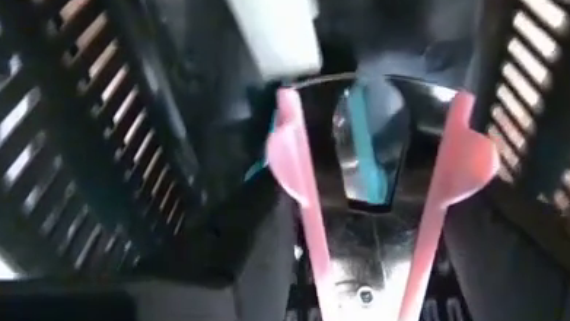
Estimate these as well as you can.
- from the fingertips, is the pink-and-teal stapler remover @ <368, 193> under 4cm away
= yes
